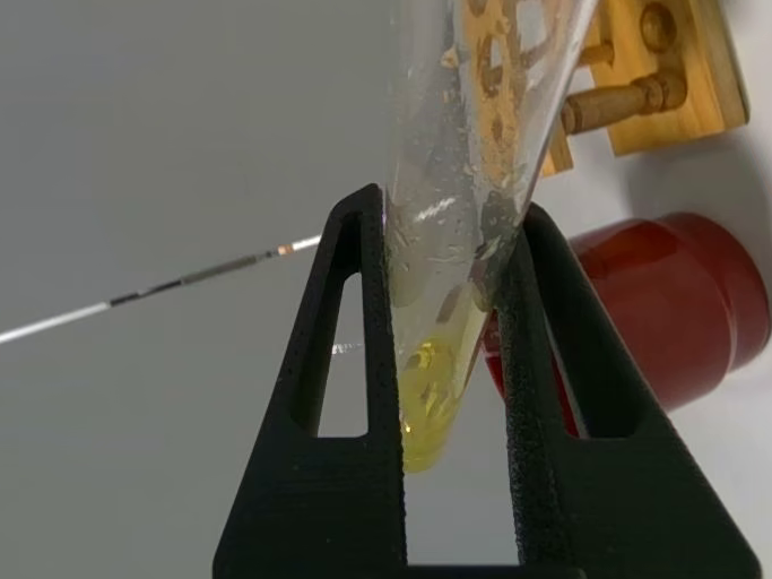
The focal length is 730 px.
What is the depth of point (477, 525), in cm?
47.8
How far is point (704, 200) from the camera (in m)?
0.302
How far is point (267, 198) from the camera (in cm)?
44.1
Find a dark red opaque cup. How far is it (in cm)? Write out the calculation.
Pixel: (669, 268)
Endpoints: (644, 220), (726, 373)
Span in the image = √((726 - 644)² + (373 - 220)²) = 174 px
Actual span ≈ 6.7 cm
Distance = focal length · actual span / span in the image = 730 · 6.7 / 174 = 28.1 cm
